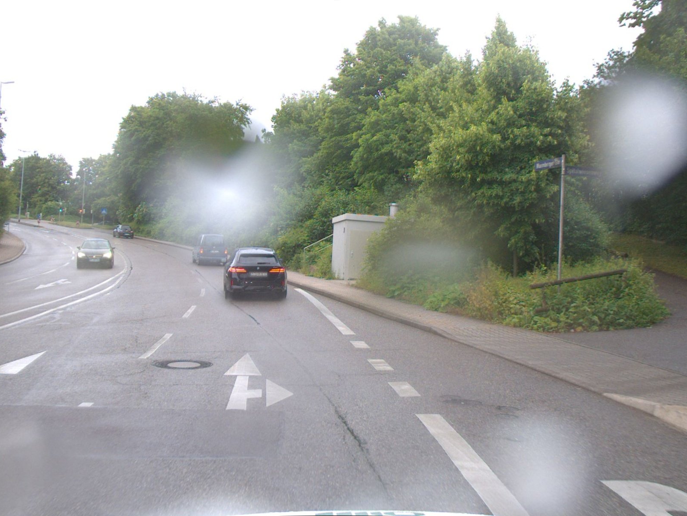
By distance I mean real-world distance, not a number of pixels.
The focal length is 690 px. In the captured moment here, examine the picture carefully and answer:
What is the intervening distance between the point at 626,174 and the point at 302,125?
108 feet

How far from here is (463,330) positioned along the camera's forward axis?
44.9 feet

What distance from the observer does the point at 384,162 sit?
130 ft

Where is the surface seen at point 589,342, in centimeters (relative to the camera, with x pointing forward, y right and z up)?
(1234, 435, -143)

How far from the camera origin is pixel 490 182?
19193 mm

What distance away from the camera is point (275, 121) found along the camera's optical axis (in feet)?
193

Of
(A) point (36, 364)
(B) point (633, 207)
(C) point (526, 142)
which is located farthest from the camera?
(B) point (633, 207)

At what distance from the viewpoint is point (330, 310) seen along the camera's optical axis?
1786cm

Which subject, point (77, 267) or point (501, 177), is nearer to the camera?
point (501, 177)

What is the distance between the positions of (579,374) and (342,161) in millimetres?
37584

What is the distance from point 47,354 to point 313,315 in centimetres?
749

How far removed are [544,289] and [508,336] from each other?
227 cm

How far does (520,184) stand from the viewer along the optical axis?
1782 cm

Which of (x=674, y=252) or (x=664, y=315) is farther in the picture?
(x=674, y=252)

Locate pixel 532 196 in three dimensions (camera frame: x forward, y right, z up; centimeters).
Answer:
(1762, 478, 148)

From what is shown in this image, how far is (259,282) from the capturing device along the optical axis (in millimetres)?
20113

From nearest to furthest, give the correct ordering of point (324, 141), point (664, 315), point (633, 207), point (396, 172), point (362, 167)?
point (664, 315), point (633, 207), point (362, 167), point (396, 172), point (324, 141)

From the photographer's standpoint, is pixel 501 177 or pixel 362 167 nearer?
pixel 501 177

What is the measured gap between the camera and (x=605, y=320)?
14.6 metres

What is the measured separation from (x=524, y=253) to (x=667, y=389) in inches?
427

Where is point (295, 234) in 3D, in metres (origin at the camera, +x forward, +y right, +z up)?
(39.49, -2.72, 1.29)

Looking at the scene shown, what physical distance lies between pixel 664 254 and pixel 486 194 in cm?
1141

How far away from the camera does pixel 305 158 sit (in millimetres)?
48905
